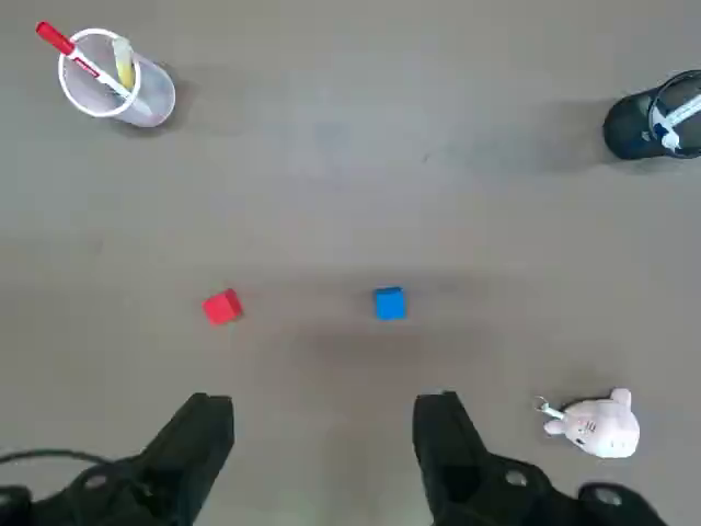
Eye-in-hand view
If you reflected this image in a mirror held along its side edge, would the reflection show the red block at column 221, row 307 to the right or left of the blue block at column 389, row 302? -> right
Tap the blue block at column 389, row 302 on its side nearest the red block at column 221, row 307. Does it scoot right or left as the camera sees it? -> right
